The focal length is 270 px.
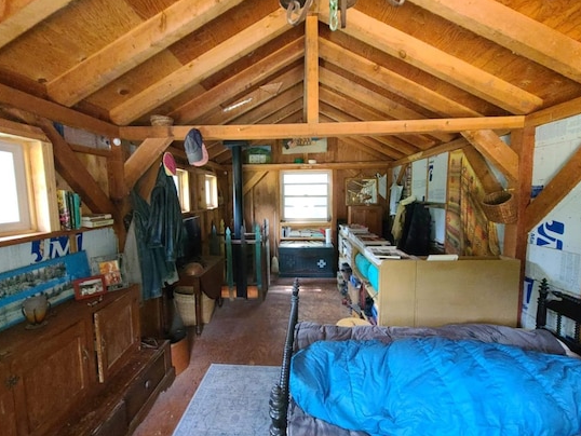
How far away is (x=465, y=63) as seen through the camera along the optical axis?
1856 millimetres

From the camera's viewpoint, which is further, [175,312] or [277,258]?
[277,258]

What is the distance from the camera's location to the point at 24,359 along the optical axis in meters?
1.19

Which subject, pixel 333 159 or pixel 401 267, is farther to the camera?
pixel 333 159

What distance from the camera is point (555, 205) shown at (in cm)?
187

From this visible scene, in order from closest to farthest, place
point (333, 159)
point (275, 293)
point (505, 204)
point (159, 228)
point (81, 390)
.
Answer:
point (81, 390) → point (505, 204) → point (159, 228) → point (275, 293) → point (333, 159)

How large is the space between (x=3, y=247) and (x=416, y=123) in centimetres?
289

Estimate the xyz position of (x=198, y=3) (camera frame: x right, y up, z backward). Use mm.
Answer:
(-504, 1166, -1474)

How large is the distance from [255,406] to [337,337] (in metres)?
0.84

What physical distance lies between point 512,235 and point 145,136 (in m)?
3.16

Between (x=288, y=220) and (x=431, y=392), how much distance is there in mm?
4235

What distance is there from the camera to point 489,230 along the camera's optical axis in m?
2.48

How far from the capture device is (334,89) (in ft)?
10.6

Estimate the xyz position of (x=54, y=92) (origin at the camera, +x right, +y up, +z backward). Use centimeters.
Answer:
(-147, 78, -167)

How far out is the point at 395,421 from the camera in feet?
3.61

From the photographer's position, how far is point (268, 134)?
237cm

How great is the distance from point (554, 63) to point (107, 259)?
127 inches

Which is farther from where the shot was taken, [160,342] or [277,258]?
[277,258]

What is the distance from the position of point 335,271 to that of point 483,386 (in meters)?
3.84

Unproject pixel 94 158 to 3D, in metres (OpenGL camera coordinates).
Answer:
(-1.57, 0.48, -2.14)

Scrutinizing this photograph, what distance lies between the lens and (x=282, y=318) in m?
3.34

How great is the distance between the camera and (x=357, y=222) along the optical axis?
200 inches

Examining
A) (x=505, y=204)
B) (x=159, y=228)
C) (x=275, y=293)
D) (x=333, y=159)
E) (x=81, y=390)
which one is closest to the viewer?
(x=81, y=390)
